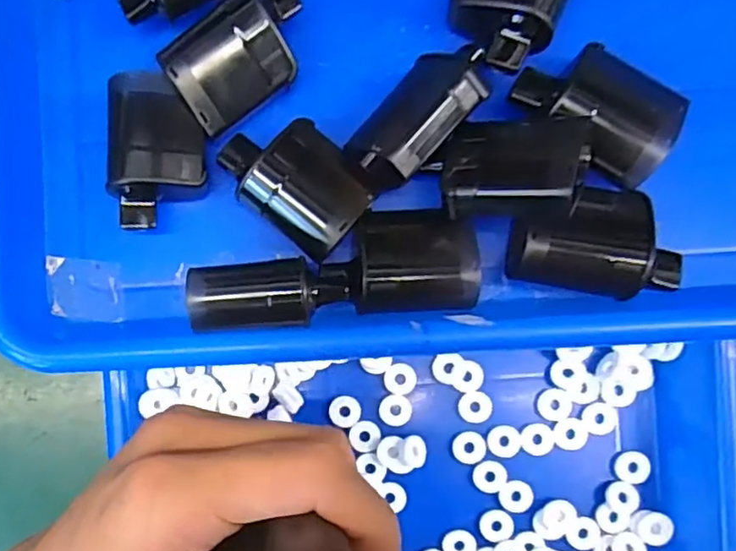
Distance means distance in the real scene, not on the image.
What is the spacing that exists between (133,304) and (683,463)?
0.233 m

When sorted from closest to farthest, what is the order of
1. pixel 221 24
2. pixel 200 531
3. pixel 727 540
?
1. pixel 200 531
2. pixel 221 24
3. pixel 727 540

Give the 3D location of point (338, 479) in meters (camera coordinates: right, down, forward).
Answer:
(-0.007, 0.051, 0.151)

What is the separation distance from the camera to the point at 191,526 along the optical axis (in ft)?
0.457

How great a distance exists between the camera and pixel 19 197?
22.7 centimetres

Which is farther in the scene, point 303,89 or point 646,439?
point 646,439

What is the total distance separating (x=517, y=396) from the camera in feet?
0.910

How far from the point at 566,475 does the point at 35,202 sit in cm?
24.7

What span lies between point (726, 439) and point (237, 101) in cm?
22.6

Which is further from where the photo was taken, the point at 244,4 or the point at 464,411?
the point at 464,411

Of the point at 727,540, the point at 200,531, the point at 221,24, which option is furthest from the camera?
the point at 727,540

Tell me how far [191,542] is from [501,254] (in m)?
0.164

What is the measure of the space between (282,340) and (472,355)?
9.7 cm

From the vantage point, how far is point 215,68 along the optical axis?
23.4 centimetres

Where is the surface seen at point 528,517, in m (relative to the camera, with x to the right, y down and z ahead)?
(0.066, 0.104, 0.269)

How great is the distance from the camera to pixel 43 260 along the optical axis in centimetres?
23.3

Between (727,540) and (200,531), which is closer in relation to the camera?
(200,531)

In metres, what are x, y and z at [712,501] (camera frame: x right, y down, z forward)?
(0.131, 0.091, 0.264)

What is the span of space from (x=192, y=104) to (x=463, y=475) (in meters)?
0.187

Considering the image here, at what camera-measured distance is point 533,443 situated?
0.275 meters

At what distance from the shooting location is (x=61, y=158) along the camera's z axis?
0.245m

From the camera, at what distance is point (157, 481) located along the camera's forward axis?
140mm

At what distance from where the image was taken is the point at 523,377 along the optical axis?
0.916ft
